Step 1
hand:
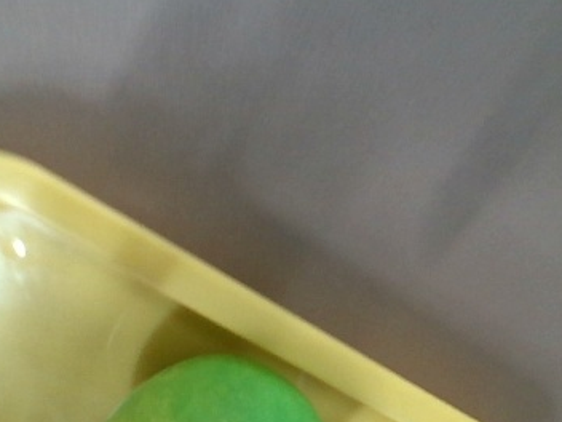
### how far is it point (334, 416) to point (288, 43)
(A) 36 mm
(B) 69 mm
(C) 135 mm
C

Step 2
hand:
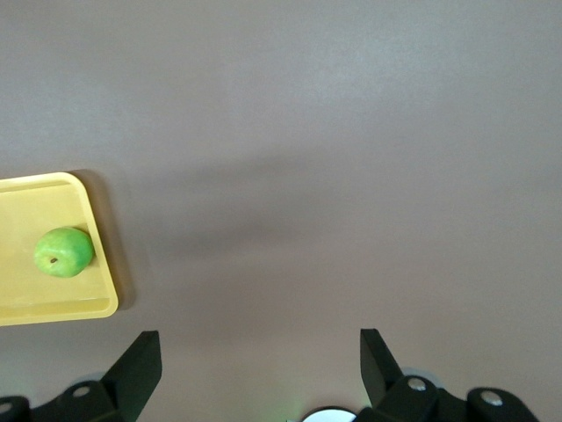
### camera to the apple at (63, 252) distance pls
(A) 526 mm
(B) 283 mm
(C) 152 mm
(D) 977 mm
A

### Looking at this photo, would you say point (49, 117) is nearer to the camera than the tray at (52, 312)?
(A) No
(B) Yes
B

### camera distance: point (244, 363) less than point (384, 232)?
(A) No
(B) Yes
A

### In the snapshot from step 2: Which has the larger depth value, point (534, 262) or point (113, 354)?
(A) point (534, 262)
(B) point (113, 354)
B

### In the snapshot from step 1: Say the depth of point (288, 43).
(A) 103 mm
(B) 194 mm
B

